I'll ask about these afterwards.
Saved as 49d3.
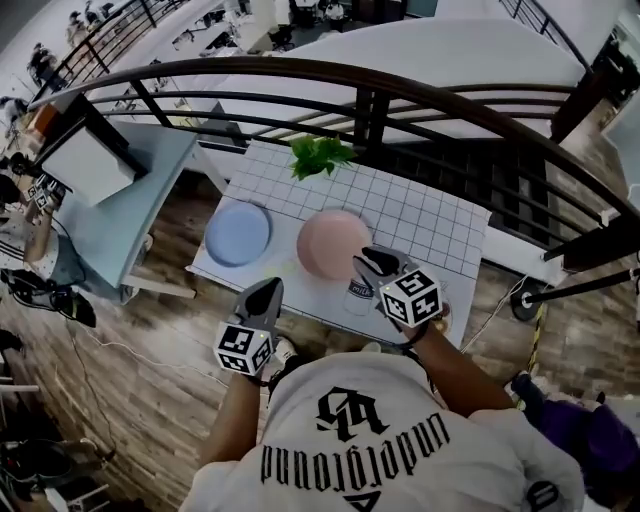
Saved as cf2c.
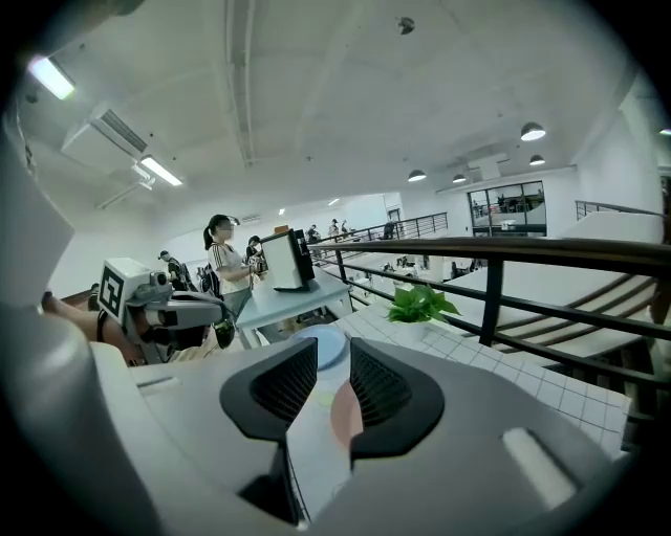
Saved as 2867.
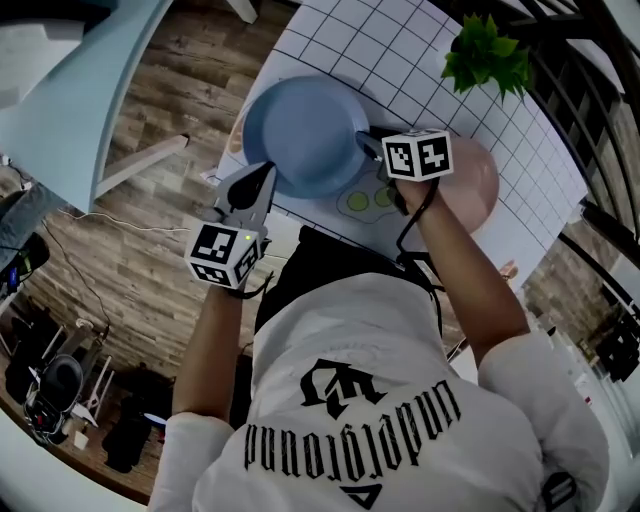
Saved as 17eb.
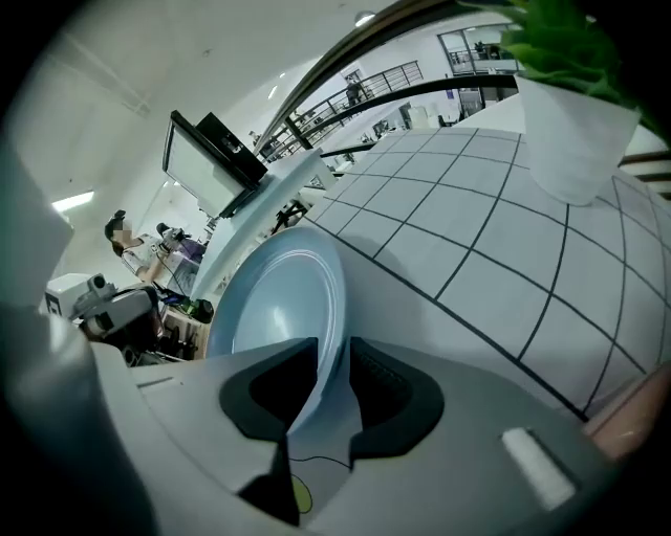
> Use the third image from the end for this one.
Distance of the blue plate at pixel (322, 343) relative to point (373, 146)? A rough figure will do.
490 cm.
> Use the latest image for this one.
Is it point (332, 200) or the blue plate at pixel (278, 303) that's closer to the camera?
The blue plate at pixel (278, 303).
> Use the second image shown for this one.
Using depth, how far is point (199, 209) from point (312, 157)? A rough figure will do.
317 cm.
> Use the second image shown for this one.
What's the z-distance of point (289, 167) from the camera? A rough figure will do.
361 cm.
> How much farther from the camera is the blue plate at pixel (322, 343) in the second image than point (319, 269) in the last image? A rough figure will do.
43 cm.
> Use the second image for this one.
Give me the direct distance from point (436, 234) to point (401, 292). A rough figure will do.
695 cm.
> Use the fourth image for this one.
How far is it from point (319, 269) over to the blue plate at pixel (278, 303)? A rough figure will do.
7 cm.
